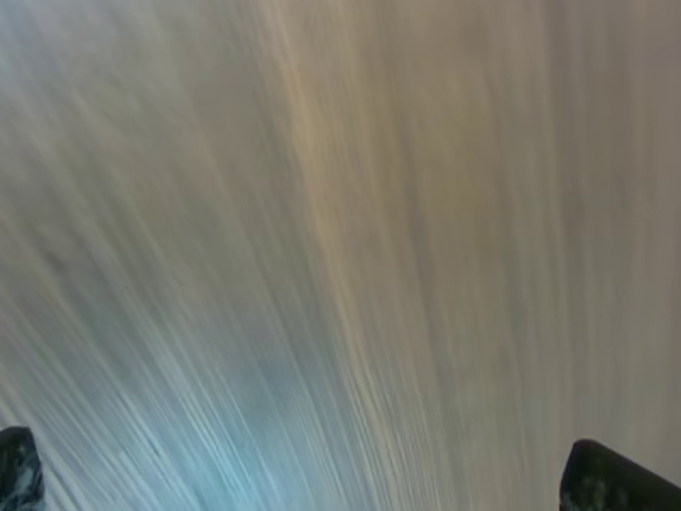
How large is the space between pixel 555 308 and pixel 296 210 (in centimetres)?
18.0

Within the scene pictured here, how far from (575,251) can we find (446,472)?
0.145m

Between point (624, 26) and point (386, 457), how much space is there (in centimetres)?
24.4

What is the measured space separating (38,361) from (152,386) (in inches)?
1.70

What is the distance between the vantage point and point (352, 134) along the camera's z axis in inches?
8.49

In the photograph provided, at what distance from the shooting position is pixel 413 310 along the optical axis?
0.863ft

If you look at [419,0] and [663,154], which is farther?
[663,154]

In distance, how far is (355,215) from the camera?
0.229 meters

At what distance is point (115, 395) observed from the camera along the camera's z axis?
20.1 centimetres

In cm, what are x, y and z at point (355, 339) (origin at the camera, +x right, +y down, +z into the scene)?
(0.7, 3.8, 25.1)

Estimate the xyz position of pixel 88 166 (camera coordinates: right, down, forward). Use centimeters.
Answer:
(-8.1, -2.8, 17.1)

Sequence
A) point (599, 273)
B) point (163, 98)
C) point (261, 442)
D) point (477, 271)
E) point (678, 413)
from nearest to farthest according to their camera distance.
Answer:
point (163, 98) → point (261, 442) → point (477, 271) → point (599, 273) → point (678, 413)

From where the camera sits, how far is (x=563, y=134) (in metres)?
0.275

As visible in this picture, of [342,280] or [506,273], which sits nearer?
[342,280]

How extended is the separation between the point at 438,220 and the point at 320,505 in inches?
6.08

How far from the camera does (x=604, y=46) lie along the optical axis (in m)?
0.269

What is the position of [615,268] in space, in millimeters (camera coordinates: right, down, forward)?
(163, 8, 335)

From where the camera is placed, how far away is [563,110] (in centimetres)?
26.9

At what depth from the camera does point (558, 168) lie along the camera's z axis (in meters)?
0.281

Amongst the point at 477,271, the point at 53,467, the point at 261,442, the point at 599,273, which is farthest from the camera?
the point at 599,273

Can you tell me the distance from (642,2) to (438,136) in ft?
0.426

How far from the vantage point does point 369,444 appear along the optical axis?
279mm

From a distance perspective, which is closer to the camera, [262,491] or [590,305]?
[262,491]
